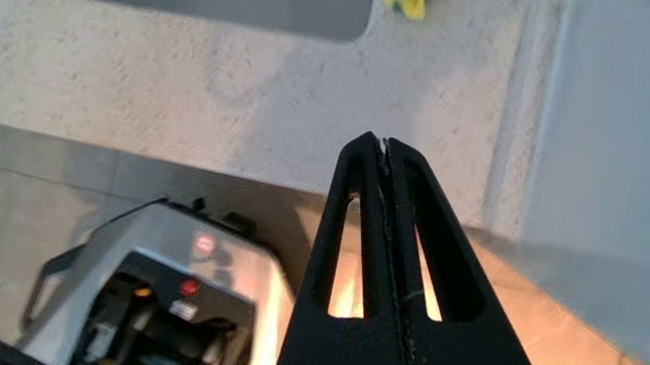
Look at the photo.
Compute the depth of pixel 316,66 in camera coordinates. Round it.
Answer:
34 cm.
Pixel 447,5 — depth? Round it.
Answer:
33 cm.
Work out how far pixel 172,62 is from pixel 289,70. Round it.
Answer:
8 cm.
